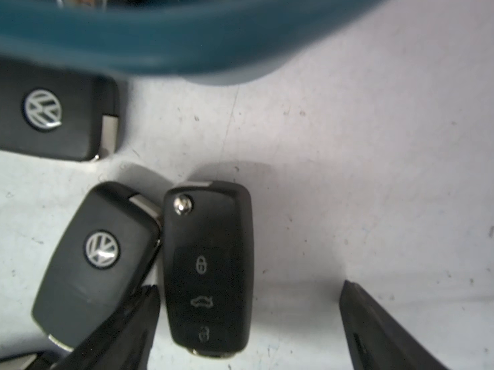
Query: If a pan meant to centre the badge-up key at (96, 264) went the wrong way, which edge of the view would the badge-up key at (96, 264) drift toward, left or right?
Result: left
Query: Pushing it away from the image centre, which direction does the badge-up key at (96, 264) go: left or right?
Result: left
